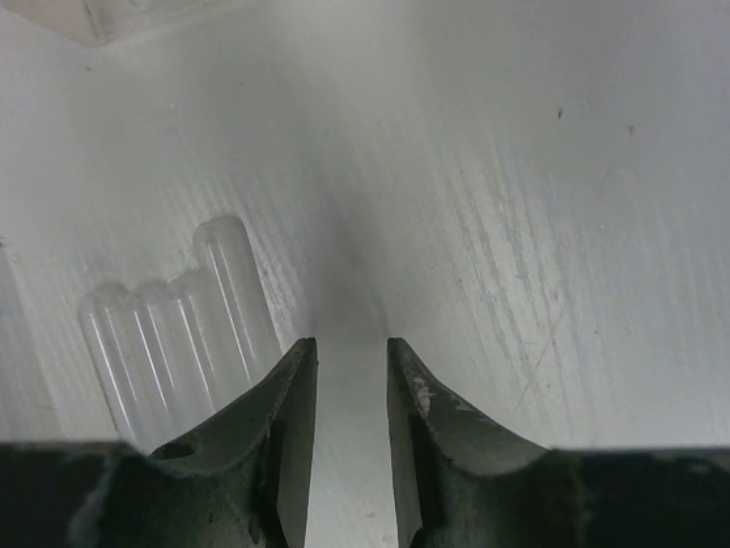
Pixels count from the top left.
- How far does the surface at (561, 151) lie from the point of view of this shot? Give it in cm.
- Close to 14.4 cm.
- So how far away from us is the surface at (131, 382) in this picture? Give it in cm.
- 15.7 cm from the camera.
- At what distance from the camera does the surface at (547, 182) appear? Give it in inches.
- That's 5.7 in.
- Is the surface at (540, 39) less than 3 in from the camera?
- nope
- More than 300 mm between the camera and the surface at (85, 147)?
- nope
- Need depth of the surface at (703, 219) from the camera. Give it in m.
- Around 0.148 m.
